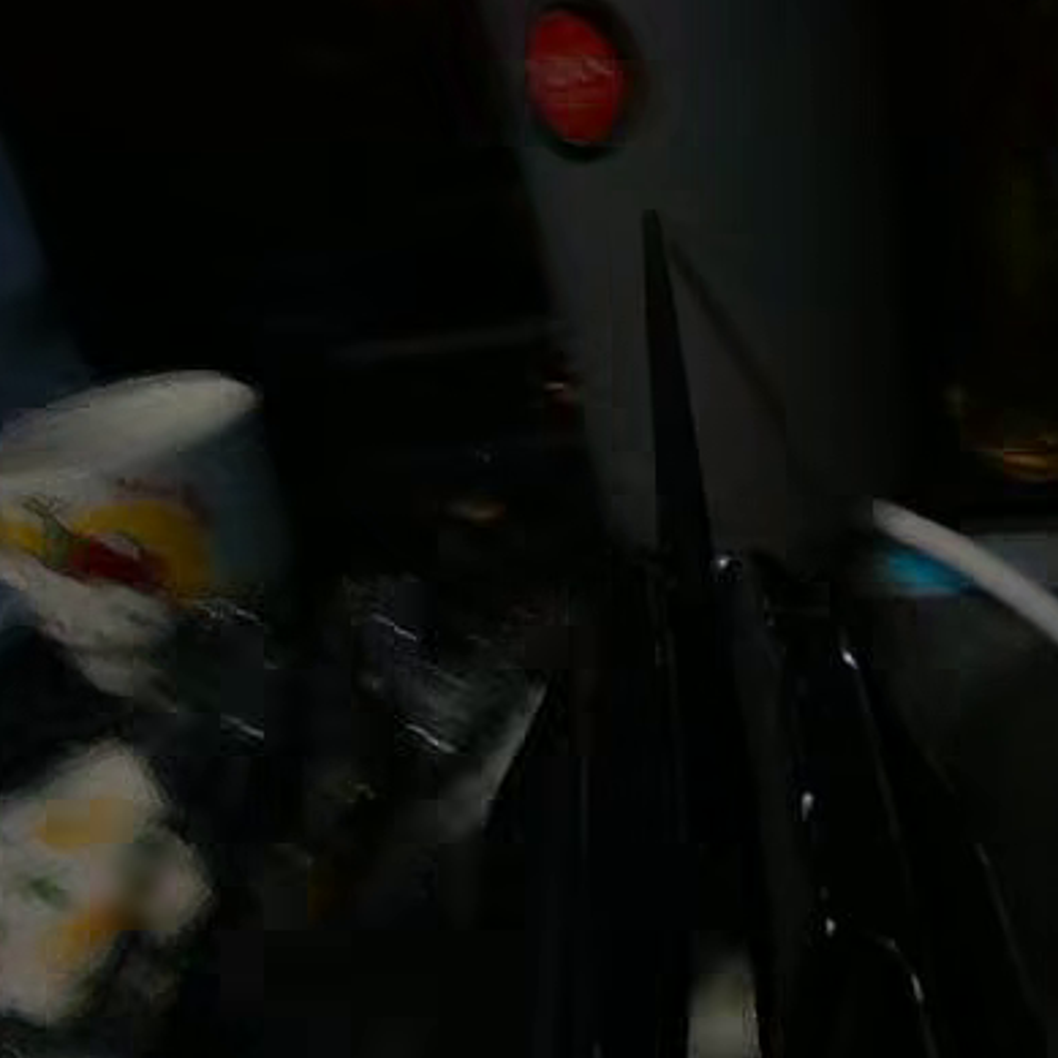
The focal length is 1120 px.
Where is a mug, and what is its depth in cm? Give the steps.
Location: (126, 504)
Edge pixels: (20, 591), (260, 436)
Span in the image = √((260 - 20)² + (591 - 436)²) = 286 px
Real span ≈ 8.4 cm
Depth = focal length × real span / span in the image = 1120 × 8.4 / 286 = 32.9 cm
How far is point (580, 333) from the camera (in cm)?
35.6
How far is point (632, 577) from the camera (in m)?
0.099
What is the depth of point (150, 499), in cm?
33.0
